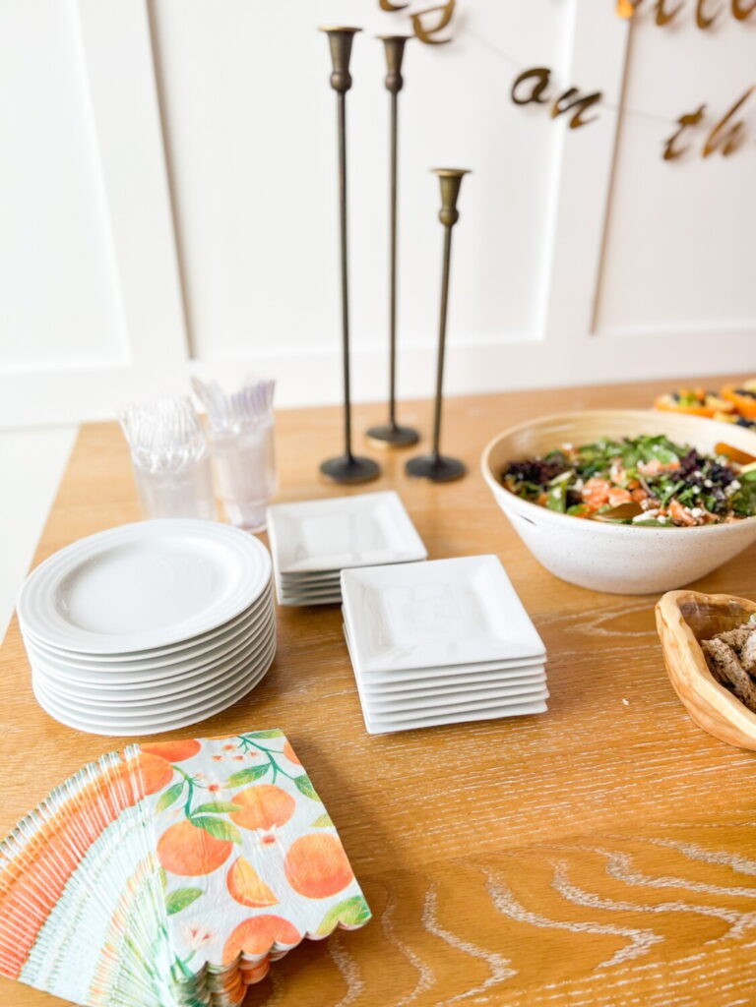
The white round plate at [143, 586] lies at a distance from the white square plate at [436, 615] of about 219 millimeters.
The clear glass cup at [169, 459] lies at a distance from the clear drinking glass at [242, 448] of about 74 millimeters.
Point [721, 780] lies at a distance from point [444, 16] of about 792 millimeters.
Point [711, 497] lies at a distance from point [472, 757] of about 300 millimeters.
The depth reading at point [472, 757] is 727 millimeters.
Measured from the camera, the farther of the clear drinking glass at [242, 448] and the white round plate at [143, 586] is the clear drinking glass.
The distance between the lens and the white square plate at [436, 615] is 783 millimeters.
